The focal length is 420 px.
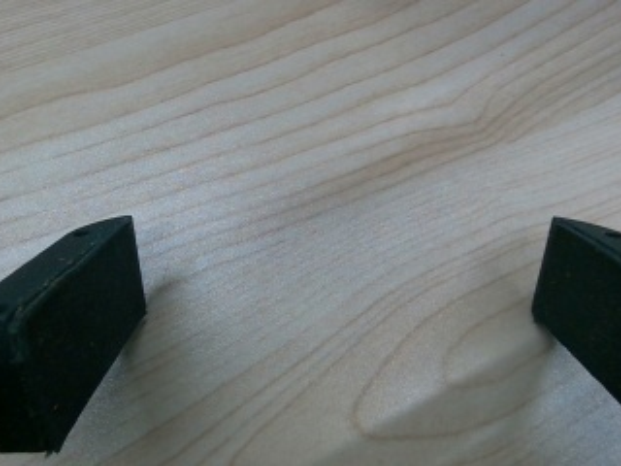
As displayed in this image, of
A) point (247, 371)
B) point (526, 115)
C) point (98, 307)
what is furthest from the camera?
point (526, 115)

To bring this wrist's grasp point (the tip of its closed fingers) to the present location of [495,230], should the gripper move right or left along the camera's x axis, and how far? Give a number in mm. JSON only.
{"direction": "right", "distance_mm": 38}

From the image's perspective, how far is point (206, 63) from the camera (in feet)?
0.417

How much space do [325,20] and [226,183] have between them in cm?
6.7

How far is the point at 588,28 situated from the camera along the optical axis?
0.137 m

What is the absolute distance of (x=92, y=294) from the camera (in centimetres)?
6.7

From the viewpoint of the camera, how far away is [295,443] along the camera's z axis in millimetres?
85

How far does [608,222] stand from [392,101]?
6.4cm

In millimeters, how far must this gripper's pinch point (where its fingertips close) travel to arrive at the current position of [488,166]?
44

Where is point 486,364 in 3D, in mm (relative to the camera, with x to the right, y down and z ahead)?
(38, 29, 92)

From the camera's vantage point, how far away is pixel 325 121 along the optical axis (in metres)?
0.119

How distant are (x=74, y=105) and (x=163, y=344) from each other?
76 mm

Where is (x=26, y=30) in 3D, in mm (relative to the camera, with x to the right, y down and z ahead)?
(-91, -65, 132)

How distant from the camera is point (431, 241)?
104 mm

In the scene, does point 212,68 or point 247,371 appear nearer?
point 247,371

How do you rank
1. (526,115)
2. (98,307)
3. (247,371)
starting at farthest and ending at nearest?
1. (526,115)
2. (247,371)
3. (98,307)

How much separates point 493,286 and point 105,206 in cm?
9.7

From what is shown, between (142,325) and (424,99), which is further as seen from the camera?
(424,99)

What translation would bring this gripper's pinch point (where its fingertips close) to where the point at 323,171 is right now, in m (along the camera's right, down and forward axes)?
(-0.005, -0.018, 0.000)

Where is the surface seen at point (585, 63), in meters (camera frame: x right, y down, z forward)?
(0.085, -0.053, 0.130)

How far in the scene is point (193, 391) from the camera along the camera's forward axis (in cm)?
8.8

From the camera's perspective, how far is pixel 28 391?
0.054 meters

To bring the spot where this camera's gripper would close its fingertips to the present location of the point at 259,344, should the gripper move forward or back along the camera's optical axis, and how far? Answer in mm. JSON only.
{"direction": "back", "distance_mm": 19}

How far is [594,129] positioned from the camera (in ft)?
0.393

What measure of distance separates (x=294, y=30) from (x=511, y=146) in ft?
0.246

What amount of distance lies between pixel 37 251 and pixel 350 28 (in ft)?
0.363

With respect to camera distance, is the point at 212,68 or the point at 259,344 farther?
the point at 212,68
